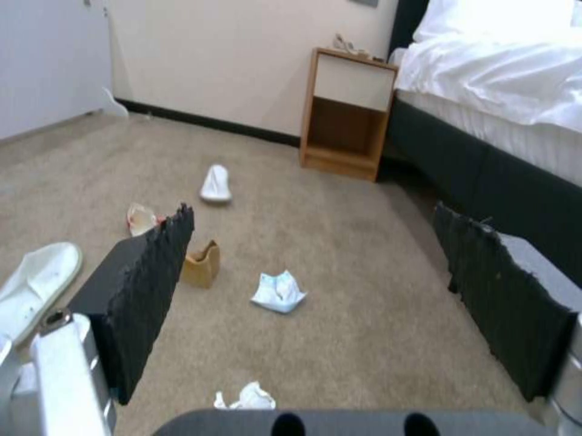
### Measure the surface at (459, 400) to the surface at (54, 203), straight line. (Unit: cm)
110.0

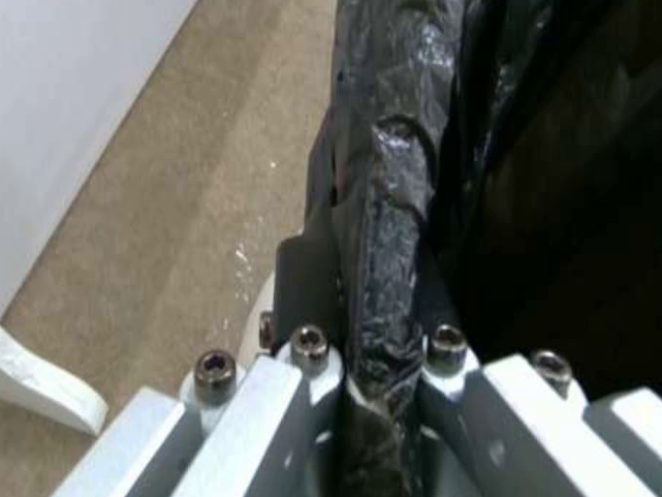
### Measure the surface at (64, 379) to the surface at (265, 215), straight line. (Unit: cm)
29.4

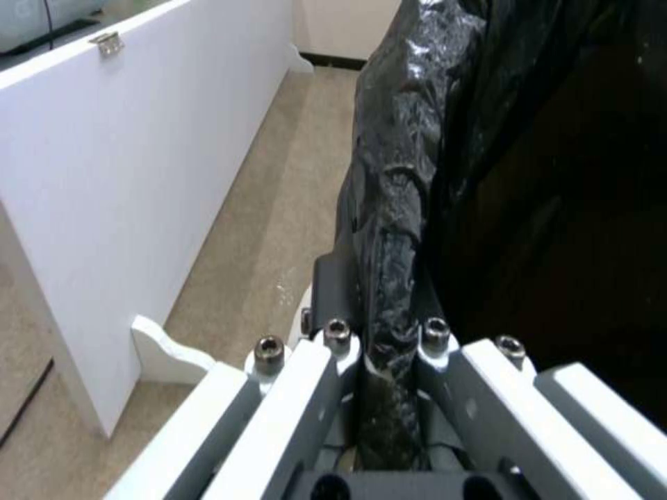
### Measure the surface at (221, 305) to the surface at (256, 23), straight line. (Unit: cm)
79.6

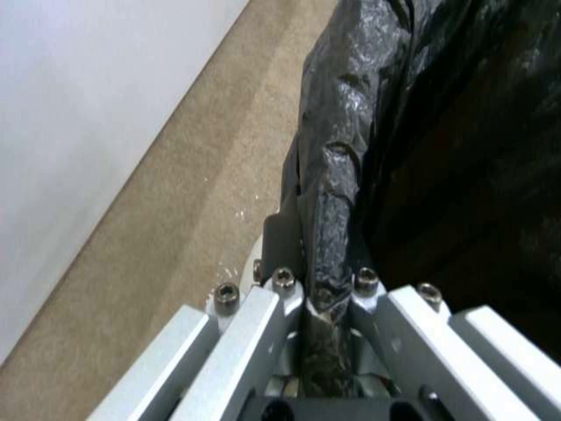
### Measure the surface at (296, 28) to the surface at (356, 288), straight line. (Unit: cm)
93.5

